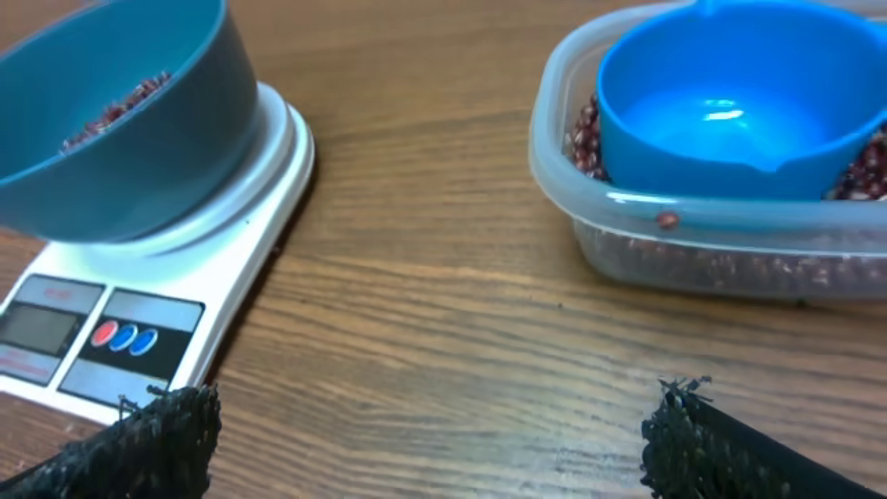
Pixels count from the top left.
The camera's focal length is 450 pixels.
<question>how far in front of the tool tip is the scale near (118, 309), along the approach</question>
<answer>12.7 cm</answer>
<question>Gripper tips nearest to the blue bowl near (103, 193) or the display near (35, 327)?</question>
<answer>the blue bowl</answer>
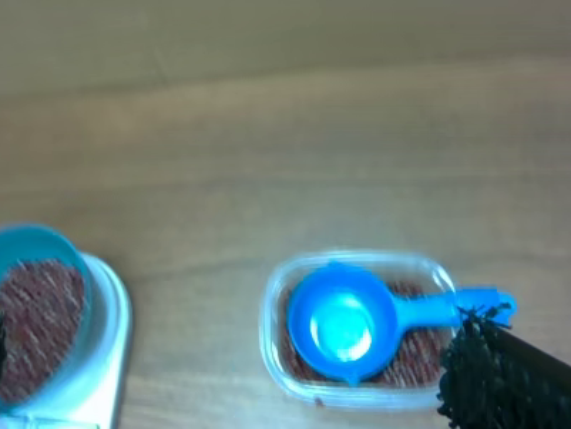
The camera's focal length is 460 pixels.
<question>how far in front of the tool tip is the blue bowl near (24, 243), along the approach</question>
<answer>31.5 cm</answer>
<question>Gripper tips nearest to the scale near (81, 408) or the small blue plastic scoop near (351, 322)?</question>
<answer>the small blue plastic scoop</answer>
